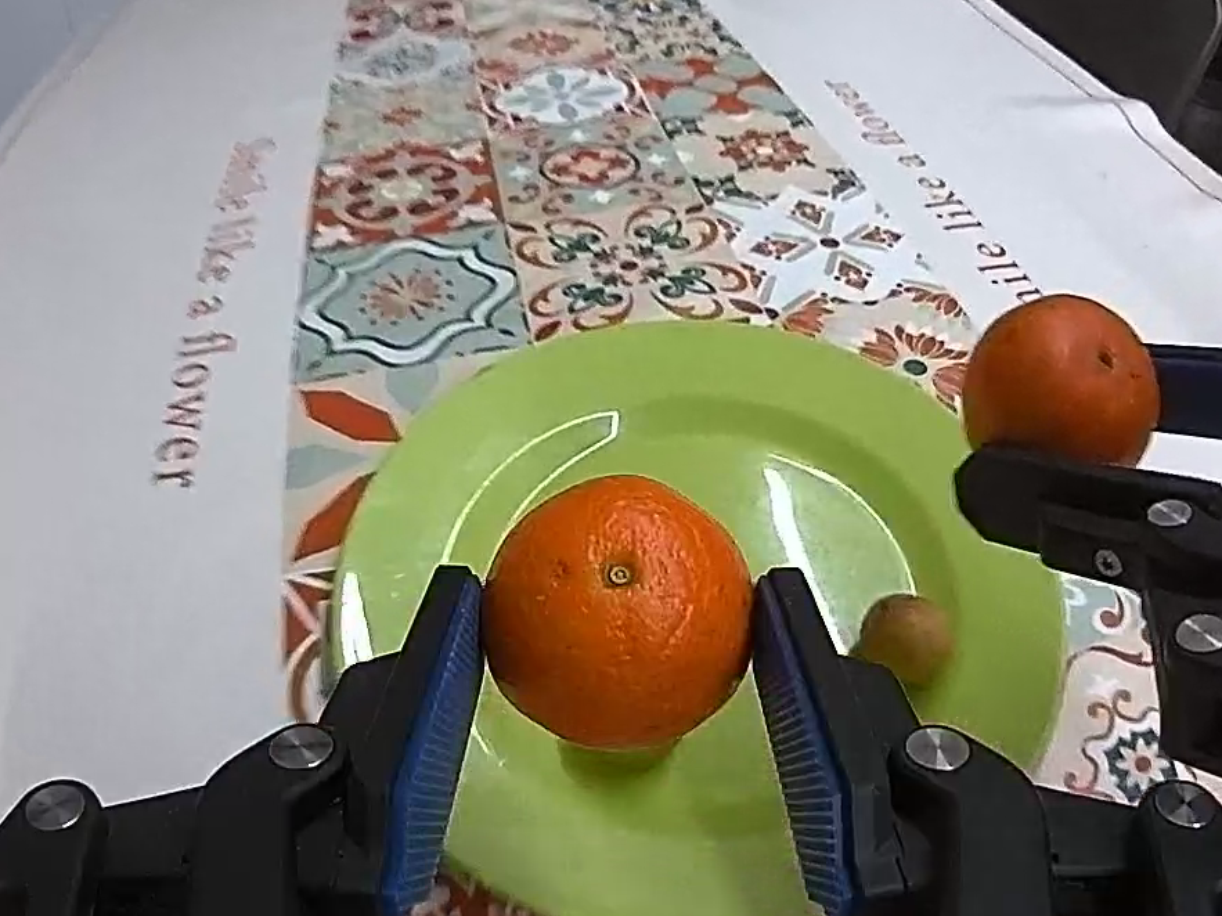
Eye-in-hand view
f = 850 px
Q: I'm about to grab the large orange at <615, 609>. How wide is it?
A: 3.6cm
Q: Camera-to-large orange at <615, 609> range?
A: 10.4cm
